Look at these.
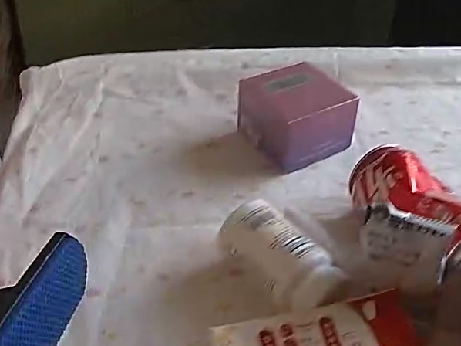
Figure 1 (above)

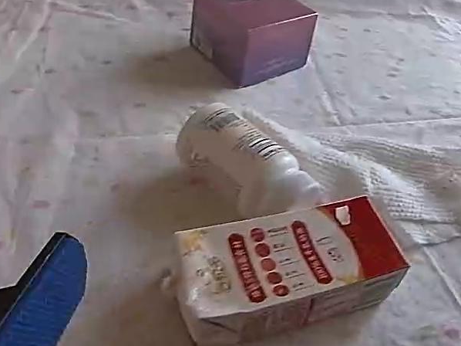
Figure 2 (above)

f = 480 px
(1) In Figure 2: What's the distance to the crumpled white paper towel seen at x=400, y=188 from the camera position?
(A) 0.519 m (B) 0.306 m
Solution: B
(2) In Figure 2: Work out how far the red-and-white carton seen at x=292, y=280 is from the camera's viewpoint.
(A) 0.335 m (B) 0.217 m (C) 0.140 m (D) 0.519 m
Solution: B
